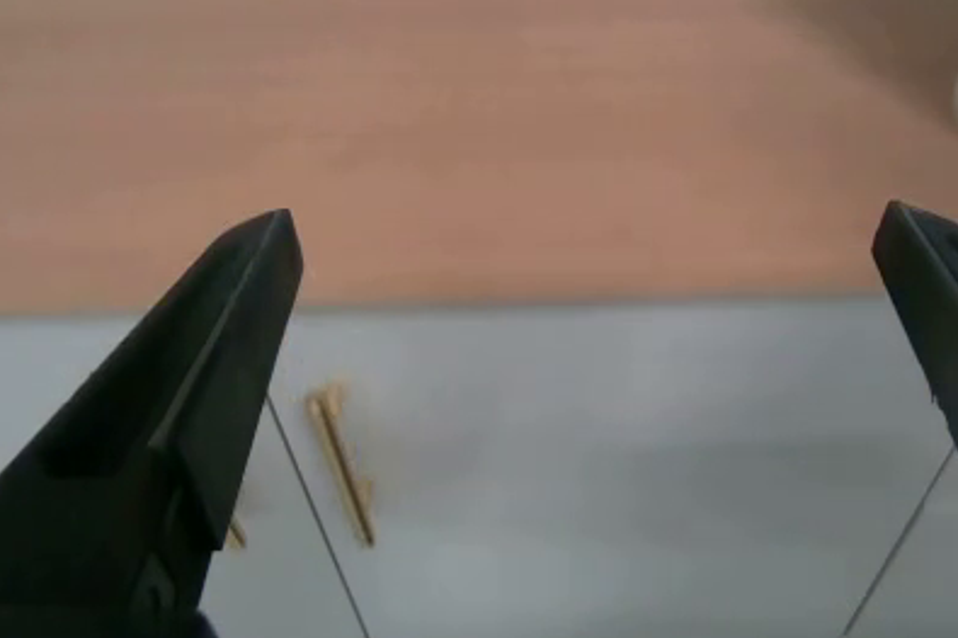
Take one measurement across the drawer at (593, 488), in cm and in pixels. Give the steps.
Actual size ≈ 39.6 cm
Edge pixels: (316, 496), (927, 479)
Size in pixels = √((927 - 316)² + (496 - 479)²) = 611 px
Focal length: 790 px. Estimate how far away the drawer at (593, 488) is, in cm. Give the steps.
Depth = focal length × actual size / size in pixels = 790 × 39.6 / 611 = 51.2 cm
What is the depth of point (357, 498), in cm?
47.6
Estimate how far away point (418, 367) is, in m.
0.409
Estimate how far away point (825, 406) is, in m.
0.448
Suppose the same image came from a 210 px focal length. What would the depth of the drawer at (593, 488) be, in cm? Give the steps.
Depth = focal length × actual size / size in pixels = 210 × 39.6 / 611 = 13.6 cm
